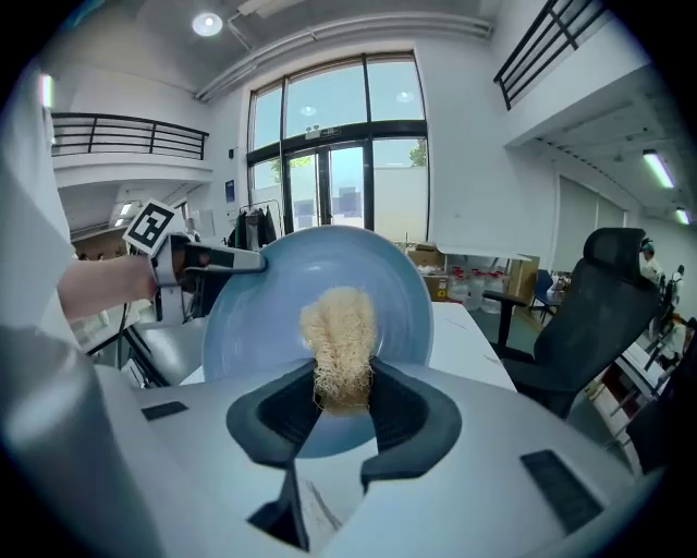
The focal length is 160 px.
Query: How far away from the viewer does point (386, 230) sit?
A. 9 feet
B. 1 foot
C. 5 feet
D. 2 feet
Result: A.
Query: Relative to the camera, is point (309, 161) farther off than point (456, 223)?
A. No
B. Yes
Result: B.
Query: How far is point (403, 134) from me, looking through this camera?
A. 4 feet
B. 3 feet
C. 10 feet
D. 7 feet
Result: D.
Query: What's the distance between point (224, 308) and point (403, 134)?
A. 20 feet
B. 10 feet
Result: B.
Query: need distance point (386, 230) to point (309, 161)
A. 10 feet
B. 6 feet
C. 16 feet
D. 27 feet
Result: B.
